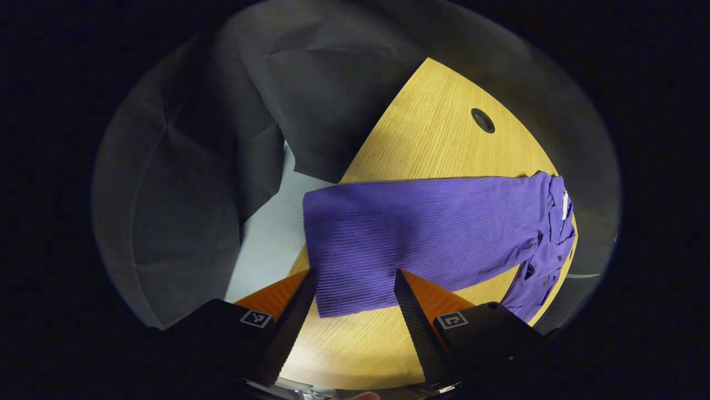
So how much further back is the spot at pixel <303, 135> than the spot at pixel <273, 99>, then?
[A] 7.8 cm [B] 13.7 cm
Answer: B
